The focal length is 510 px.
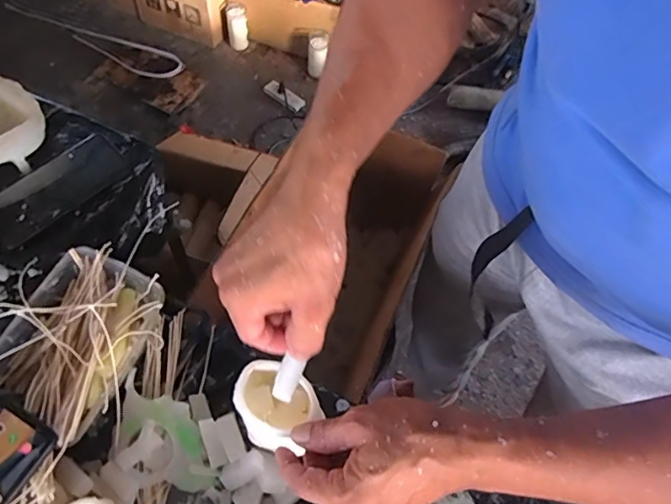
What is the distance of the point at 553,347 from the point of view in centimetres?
50.9

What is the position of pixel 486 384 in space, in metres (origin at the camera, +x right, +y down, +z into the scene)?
(0.345, 0.309, 1.229)

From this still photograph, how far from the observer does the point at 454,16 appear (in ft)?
1.317

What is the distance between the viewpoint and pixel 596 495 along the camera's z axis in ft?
1.006

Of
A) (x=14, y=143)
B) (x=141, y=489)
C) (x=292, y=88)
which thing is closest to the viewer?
(x=141, y=489)

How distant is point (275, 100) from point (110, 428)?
4.156ft

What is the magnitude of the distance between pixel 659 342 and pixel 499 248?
13.8cm

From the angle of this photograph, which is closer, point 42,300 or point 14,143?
point 42,300

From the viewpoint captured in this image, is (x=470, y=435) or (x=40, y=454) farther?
(x=40, y=454)

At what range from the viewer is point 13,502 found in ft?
1.185

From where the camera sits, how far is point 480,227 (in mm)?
536

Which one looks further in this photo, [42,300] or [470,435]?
[42,300]

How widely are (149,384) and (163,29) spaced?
150.2 centimetres

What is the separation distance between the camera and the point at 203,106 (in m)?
1.547

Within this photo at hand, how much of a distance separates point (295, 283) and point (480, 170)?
0.909ft

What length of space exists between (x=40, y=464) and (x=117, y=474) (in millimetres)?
83

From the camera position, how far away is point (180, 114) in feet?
5.021

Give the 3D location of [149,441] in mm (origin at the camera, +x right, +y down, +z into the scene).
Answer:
(-173, 175, 454)

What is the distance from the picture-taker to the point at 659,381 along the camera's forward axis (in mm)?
452

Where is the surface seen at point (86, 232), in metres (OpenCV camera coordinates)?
(-0.266, -0.021, 0.523)

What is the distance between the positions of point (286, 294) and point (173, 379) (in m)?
0.233

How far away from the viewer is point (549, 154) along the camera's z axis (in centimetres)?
32.3

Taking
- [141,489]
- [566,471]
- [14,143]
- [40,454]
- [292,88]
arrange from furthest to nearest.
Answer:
[292,88] → [14,143] → [141,489] → [40,454] → [566,471]
